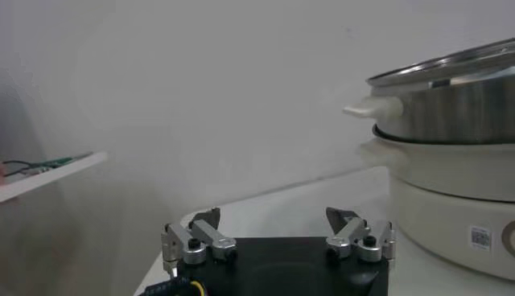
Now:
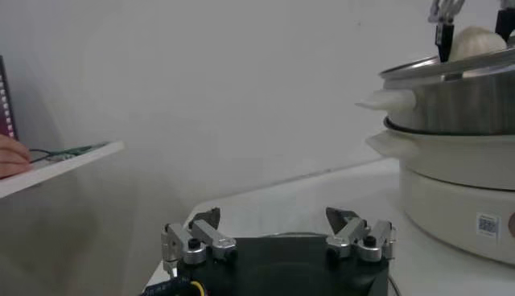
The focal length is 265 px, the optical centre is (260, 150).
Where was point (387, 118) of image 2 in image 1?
[375, 126]
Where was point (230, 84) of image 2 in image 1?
[218, 92]
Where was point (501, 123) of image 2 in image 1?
[491, 131]
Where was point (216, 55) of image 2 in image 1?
[204, 63]
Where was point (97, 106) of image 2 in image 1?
[82, 115]
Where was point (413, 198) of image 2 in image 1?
[404, 208]
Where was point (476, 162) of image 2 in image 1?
[467, 171]
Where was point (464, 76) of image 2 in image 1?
[452, 82]
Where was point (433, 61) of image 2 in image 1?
[420, 67]
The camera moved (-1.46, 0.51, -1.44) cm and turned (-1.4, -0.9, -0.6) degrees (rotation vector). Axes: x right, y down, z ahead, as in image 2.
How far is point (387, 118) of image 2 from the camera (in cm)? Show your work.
Same point in image 1: (375, 126)
Lens distortion: small
Corrected for the turn = (375, 126) rotated by (1.4, 0.9, 0.6) degrees = (381, 121)
Parallax in x = 381 − 387 = -6 px, too small to triangulate
Estimated depth ≈ 38.5 cm
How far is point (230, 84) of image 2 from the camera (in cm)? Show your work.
Same point in image 1: (218, 92)
Lens distortion: small
Corrected for the turn = (218, 92) rotated by (1.4, 0.9, 0.6) degrees = (223, 85)
Parallax in x = 223 − 230 = -7 px, too small to triangulate
Estimated depth ≈ 63.1 cm
